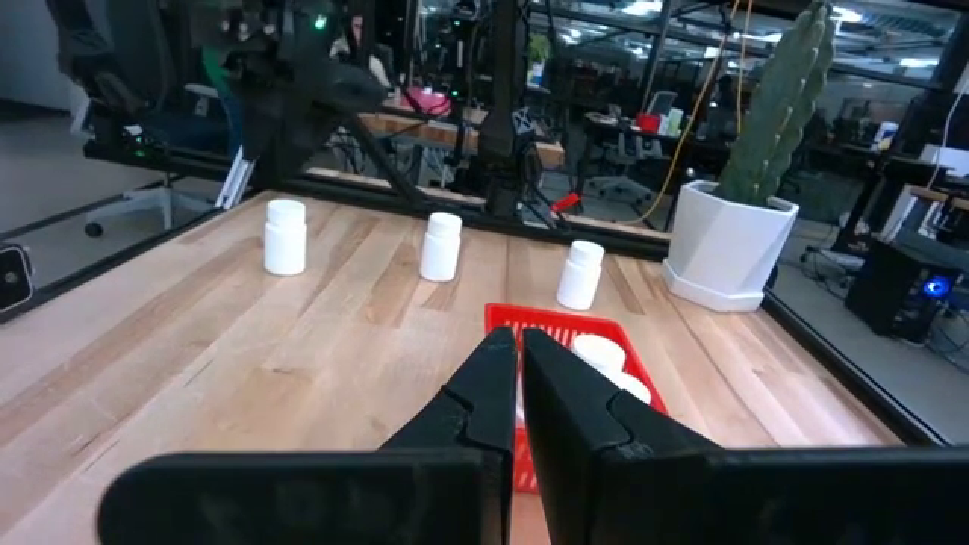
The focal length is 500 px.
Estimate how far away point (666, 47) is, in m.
3.828
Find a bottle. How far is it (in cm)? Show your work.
Position in the image: (283, 262)
Edge pixels: (284, 275), (287, 201)
Size in the image = √((287 − 284)² + (275 − 201)²) = 74 px
Real size ≈ 7.6 cm
Distance from the camera = focal length × real size ÷ size in the image = 500 × 7.6 ÷ 74 = 51.4 cm
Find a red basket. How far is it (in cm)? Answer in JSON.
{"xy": [563, 326], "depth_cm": 39.6}
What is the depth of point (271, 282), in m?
0.486
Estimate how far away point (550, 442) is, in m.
0.080
